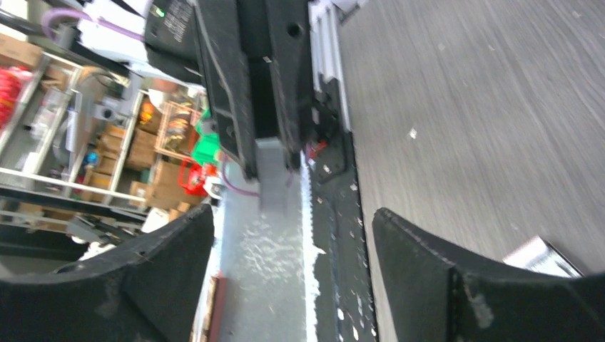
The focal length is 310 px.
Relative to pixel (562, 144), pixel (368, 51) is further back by 10 inches.
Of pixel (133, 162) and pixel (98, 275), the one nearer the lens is pixel (98, 275).
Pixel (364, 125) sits 19 inches from the camera.
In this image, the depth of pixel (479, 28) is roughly 14 inches.
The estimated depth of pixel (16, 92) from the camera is 115 inches.
